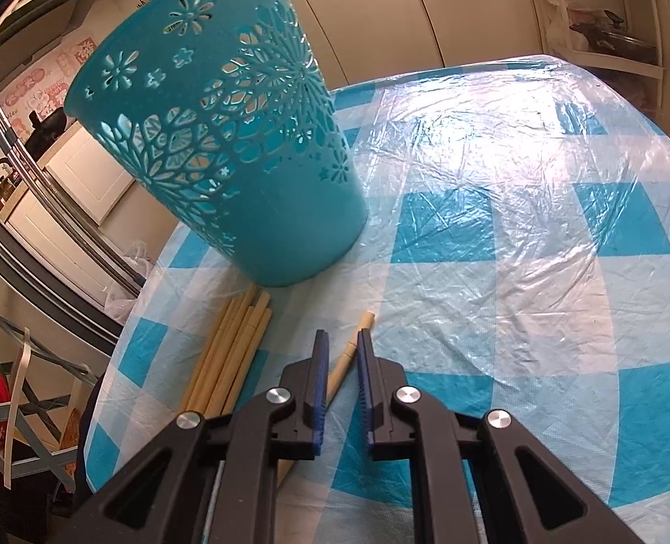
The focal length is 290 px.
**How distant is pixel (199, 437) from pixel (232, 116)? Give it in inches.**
4.1 inches.

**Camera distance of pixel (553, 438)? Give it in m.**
0.069 metres.

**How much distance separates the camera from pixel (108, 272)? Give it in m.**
0.486 metres.

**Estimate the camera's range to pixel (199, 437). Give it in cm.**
6.1 centimetres.

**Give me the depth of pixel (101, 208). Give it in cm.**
78.7 centimetres.

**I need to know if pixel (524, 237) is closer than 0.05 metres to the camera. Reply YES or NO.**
NO.

